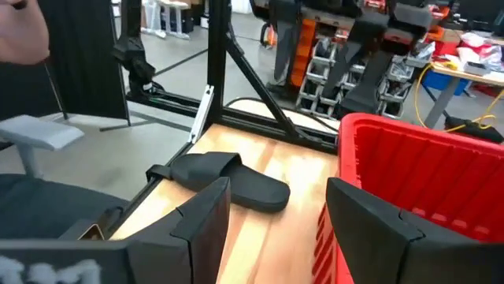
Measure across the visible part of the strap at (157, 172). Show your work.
True span: about 5.2 cm
Opposite edges: (145, 173), (170, 171)
Span in the image = sqrt((170 - 145)^2 + (173 - 171)^2) = 25 px
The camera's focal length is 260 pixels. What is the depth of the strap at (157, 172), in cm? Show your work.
Distance = focal length * true span / span in the image = 260 * 5.2 / 25 = 54.1 cm
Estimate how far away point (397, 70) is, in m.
1.945
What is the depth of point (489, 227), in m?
0.400
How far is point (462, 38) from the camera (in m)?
2.149
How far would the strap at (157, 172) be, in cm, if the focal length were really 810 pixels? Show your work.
Distance = focal length * true span / span in the image = 810 * 5.2 / 25 = 168.5 cm
